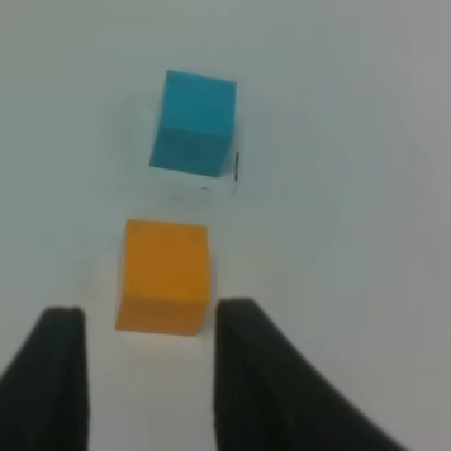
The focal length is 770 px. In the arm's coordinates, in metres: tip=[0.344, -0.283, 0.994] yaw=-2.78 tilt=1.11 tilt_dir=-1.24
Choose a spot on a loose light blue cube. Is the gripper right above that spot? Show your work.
Loose light blue cube: pixel (194, 123)
Where the gripper would land: below the image
Offset right in the image ~ 0.059 m
Offset up in the image ~ 0.223 m
Image right, in the arm's axes = (cos(yaw), sin(yaw)) = (cos(-2.78), sin(-2.78)) = (-0.935, -0.354)
Image up, in the arm's axes = (-sin(yaw), cos(yaw)) = (0.354, -0.935)
Move = offset right * image right + offset up * image up = 0.059 * (-0.935, -0.354) + 0.223 * (0.354, -0.935) = (0.024, -0.229) m
Target = tip + move = (0.344, -0.283) + (0.024, -0.229) = (0.368, -0.512) m
Distance to move = sqrt(0.024**2 + (-0.229)**2) = 0.230 m
Lined up (within 0.02 m)? 0.230 >= 0.02, so no
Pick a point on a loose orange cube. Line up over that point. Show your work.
Loose orange cube: pixel (165, 278)
Where the gripper would land: below the image
Offset right in the image ~ 0.038 m
Offset up in the image ~ 0.128 m
Image right, in the arm's axes = (cos(yaw), sin(yaw)) = (cos(-2.78), sin(-2.78)) = (-0.935, -0.354)
Image up, in the arm's axes = (-sin(yaw), cos(yaw)) = (0.354, -0.935)
Move = offset right * image right + offset up * image up = 0.038 * (-0.935, -0.354) + 0.128 * (0.354, -0.935) = (0.010, -0.133) m
Target = tip + move = (0.344, -0.283) + (0.010, -0.133) = (0.354, -0.416) m
Distance to move = sqrt(0.010**2 + (-0.133)**2) = 0.133 m
Lined up to begin with (within 0.02 m)? 0.133 >= 0.02, so no
